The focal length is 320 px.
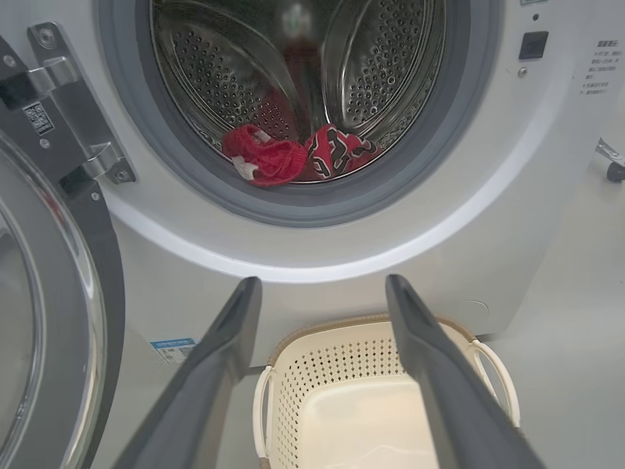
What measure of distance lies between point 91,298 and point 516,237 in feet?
1.364

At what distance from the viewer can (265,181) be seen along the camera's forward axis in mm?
371

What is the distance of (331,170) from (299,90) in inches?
10.32

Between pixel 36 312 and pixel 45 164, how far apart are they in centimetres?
10.2

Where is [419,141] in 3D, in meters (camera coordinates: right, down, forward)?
(0.106, -0.092, 0.316)

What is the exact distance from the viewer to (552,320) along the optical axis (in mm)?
552

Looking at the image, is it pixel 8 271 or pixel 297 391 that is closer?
pixel 8 271

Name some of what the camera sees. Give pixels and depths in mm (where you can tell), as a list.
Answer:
- washing machine (486, 215): 348 mm
- cream basket (490, 365)

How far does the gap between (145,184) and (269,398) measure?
28.0 cm

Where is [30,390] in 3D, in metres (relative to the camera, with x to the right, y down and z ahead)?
(-0.179, 0.099, 0.198)

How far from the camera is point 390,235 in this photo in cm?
37.9

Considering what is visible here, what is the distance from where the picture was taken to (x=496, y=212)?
1.134 ft

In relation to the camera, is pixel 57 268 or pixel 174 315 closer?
pixel 57 268

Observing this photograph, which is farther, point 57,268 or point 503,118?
point 503,118

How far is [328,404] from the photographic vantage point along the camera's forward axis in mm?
482

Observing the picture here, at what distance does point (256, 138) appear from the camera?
0.414m

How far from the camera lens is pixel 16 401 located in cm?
19.3

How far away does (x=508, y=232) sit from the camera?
1.209ft
